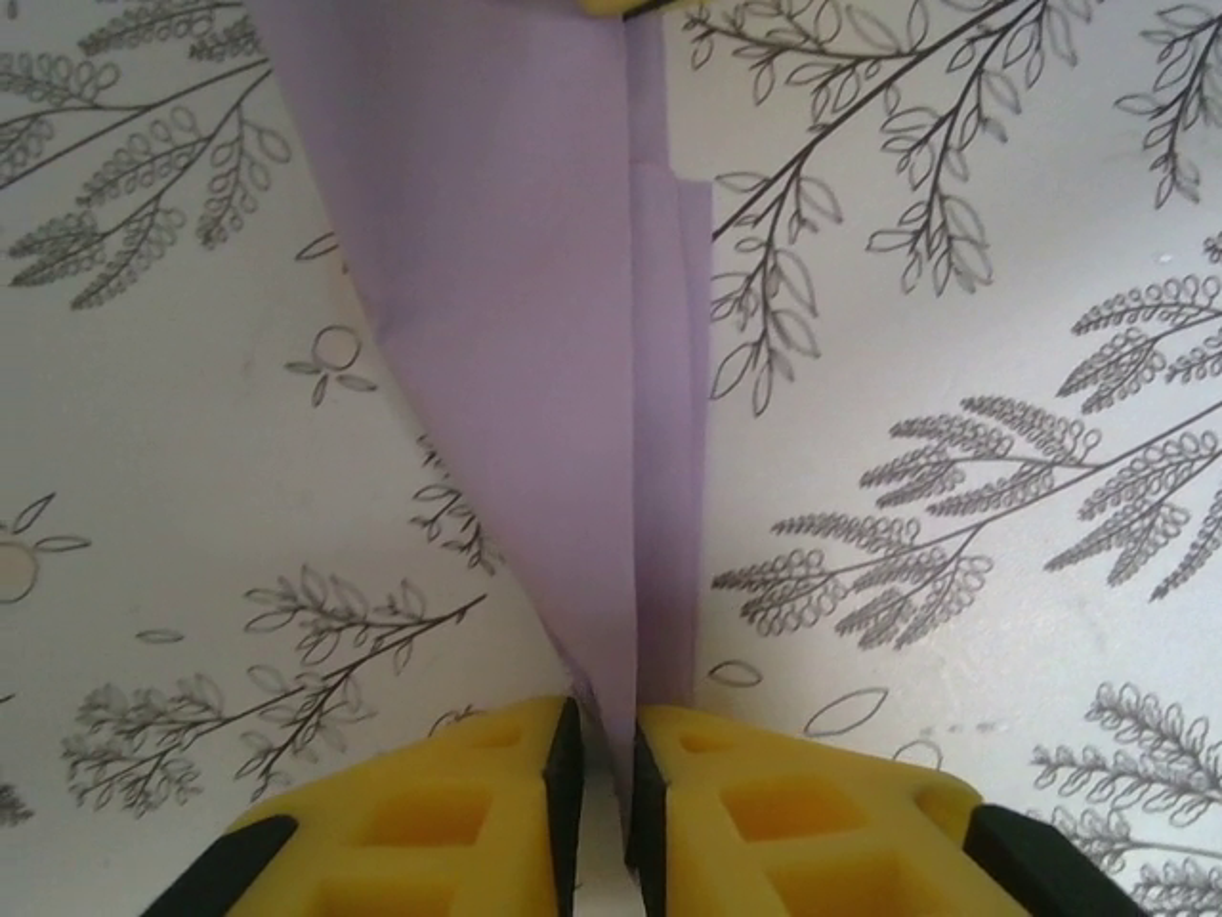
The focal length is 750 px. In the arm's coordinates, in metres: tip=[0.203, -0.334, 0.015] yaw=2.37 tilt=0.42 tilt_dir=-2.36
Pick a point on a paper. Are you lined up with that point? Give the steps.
Paper: pixel (516, 287)
Where the gripper would land: (631, 732)
Error right in the image ~ -0.013 m
Error up in the image ~ 0.055 m
Image right, in the arm's axes = (cos(yaw), sin(yaw)) = (cos(2.37), sin(2.37)) = (-0.717, 0.697)
Image up, in the arm's axes = (-sin(yaw), cos(yaw)) = (-0.697, -0.717)
Move = error right * image right + error up * image up = -0.013 * (-0.717, 0.697) + 0.055 * (-0.697, -0.717) = (-0.029, -0.048) m
Target = tip + move = (0.203, -0.334) + (-0.029, -0.048) = (0.174, -0.382) m
Distance to move = sqrt((-0.029)**2 + (-0.048)**2) = 0.056 m
Lined up (within 0.02 m)? 0.056 >= 0.02, so no
